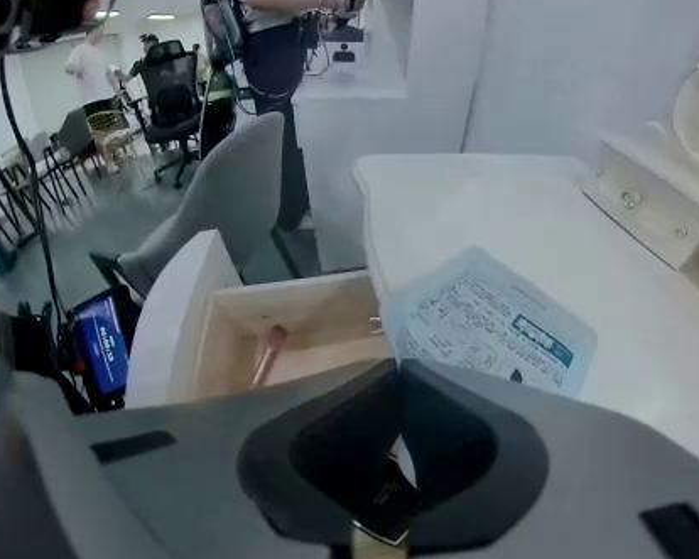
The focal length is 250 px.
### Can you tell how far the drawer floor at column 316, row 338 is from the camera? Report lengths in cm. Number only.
30.6

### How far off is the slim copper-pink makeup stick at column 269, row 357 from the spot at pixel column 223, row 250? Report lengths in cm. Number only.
13.4

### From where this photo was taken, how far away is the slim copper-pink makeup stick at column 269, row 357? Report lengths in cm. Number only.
29.0

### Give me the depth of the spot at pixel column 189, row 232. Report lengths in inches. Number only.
15.8

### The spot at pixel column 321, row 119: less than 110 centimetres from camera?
Yes.

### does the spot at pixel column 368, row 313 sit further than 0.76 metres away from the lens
No.

